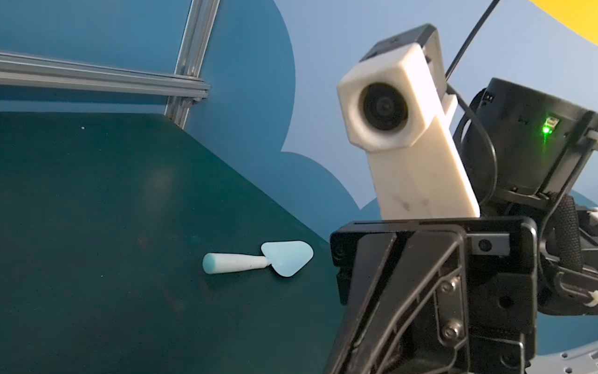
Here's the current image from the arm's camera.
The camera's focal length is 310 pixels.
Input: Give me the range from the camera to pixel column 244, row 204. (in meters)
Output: 0.598 meters
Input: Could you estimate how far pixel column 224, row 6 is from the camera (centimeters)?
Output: 69.1 centimeters
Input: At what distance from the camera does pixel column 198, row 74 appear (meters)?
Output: 0.733 meters
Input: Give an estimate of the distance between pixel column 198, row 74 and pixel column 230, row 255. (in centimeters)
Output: 44.9 centimeters
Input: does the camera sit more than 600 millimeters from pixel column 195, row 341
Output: no
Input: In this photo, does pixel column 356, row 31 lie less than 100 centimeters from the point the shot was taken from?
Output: yes
